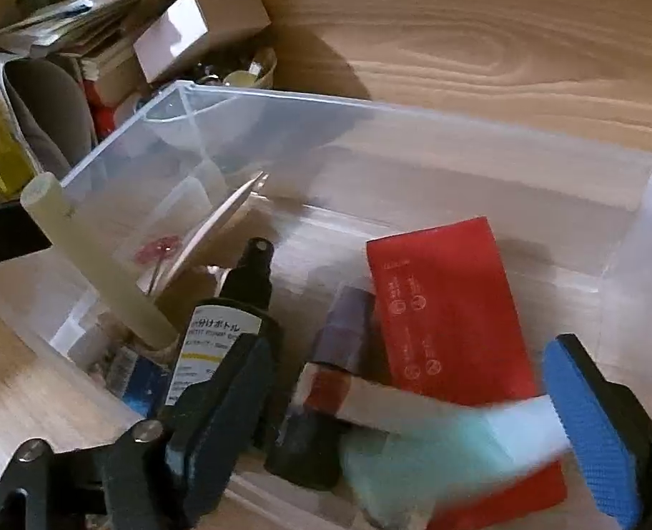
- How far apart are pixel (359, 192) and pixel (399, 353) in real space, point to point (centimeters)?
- It's about 9.6 centimeters.
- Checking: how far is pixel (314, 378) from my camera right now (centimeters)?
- The camera is 14.0 centimeters from pixel (314, 378).
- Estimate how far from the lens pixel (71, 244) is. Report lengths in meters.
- About 0.139 meters from the camera.
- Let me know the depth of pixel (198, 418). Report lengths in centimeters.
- The depth is 8.4 centimeters.
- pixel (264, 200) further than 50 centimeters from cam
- No.
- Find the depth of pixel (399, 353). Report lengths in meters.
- Roughly 0.166 meters from the viewpoint.
